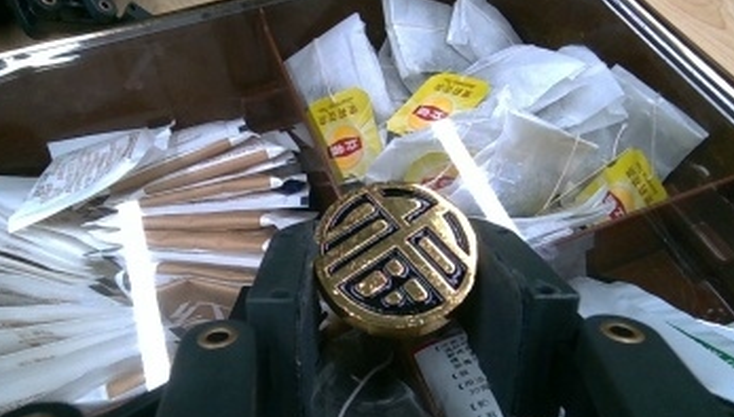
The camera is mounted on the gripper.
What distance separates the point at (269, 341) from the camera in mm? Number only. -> 70
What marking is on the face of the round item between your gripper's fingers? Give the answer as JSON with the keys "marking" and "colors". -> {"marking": "a raised, symmetrical emblem of lines and blocky shapes inside a circular rim", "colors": ["gold", "black"]}
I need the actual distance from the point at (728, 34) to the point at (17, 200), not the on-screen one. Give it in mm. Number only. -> 341
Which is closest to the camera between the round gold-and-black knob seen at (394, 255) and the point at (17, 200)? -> round gold-and-black knob seen at (394, 255)
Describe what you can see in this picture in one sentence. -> My dark gripper is at a round gold-and-black object above a divided brown box with a clear, shiny cover, which holds tea bags with yellow tags on one side and rows of paper packets on the other.
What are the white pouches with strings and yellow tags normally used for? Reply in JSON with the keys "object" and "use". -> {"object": "tea bags", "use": "steeping in hot water to make tea"}
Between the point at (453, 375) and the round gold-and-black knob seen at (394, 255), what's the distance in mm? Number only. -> 45
